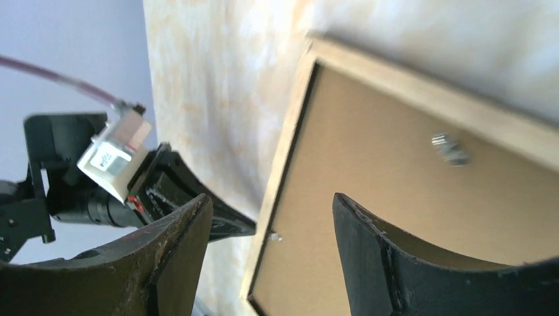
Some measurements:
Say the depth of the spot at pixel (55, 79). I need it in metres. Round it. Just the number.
0.47
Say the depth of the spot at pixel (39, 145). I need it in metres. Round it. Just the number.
0.26
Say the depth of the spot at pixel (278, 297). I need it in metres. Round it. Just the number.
0.32
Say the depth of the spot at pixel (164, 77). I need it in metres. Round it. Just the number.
0.46
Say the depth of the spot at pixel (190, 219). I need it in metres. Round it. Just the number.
0.11
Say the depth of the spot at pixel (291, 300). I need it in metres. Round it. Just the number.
0.31
